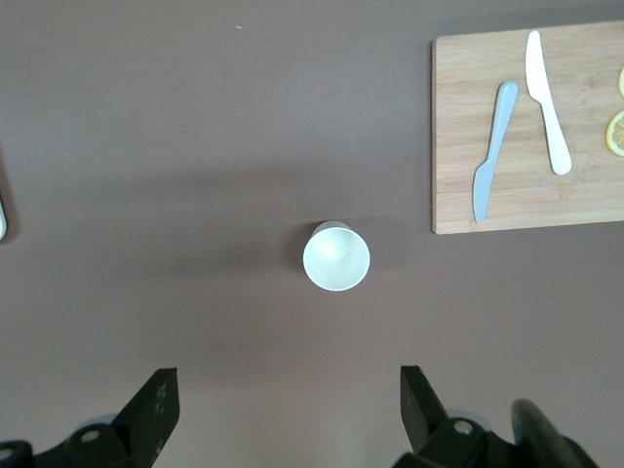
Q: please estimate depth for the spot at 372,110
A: 46.8 centimetres.
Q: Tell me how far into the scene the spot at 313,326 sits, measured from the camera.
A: 54.1 centimetres.
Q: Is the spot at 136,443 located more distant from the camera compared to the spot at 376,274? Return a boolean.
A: False
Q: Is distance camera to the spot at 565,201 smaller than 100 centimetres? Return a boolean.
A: True
